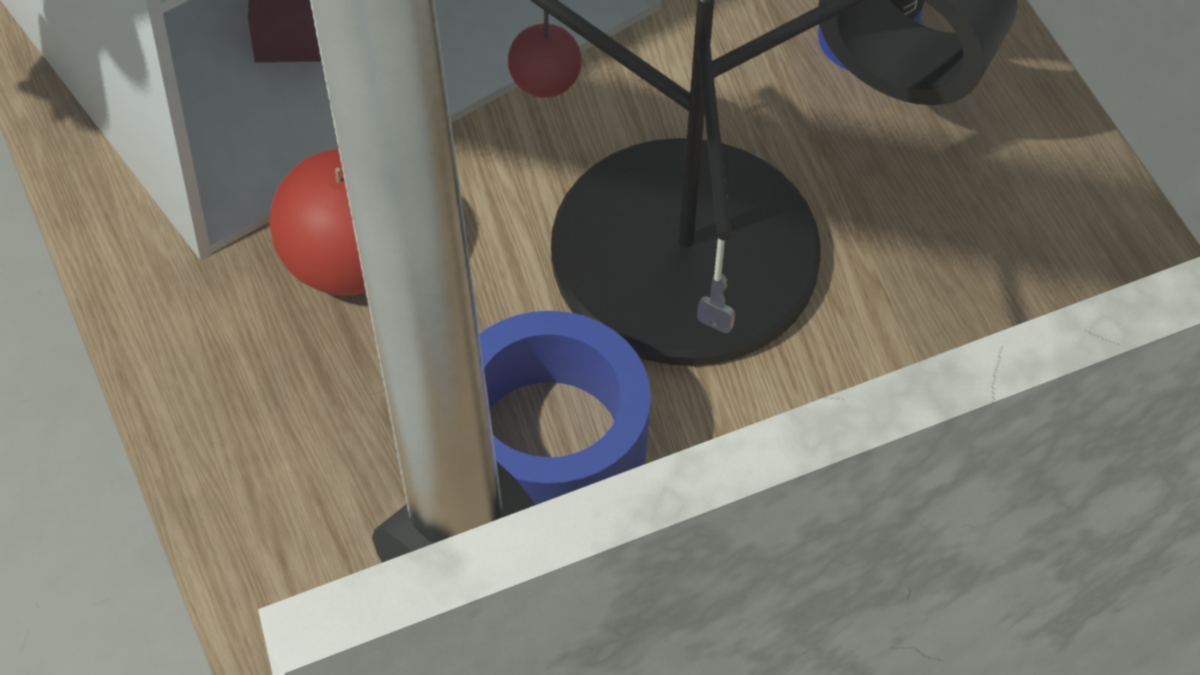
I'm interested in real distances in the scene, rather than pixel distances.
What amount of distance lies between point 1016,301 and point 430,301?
494 millimetres

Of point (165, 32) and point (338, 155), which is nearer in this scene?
point (165, 32)

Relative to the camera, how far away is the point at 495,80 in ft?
4.704

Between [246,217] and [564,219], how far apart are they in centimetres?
18.1

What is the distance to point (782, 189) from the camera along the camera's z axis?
1.385 metres

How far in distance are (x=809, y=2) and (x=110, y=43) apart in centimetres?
43.8

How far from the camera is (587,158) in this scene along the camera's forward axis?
141.2 cm

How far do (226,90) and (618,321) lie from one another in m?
0.284

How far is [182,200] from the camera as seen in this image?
1.332m

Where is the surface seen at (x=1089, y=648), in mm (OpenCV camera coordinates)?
(177, 112, 873)

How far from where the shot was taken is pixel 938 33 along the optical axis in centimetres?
138.3

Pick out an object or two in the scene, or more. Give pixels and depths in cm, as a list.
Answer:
- ball (544, 61): 127.6 cm

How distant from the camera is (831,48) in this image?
136.7 centimetres

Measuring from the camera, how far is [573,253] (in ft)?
4.454

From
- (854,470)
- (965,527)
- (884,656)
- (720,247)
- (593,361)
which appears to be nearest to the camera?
(854,470)

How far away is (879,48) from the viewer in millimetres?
1373

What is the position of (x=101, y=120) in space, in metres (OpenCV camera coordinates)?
(-0.289, -0.126, 1.402)

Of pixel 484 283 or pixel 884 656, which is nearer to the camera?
pixel 884 656
